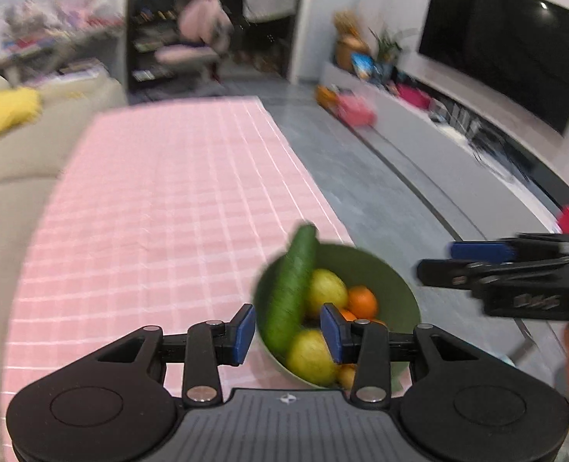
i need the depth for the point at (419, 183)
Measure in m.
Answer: 1.50
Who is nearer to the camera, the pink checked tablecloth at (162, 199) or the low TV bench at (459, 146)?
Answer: pink checked tablecloth
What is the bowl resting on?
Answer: A table with a checked cloth
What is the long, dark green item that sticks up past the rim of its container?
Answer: A cucumber
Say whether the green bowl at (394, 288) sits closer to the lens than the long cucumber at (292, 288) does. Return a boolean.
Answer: False
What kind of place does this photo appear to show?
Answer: It shows an indoor living area with a table, a sofa and a TV.
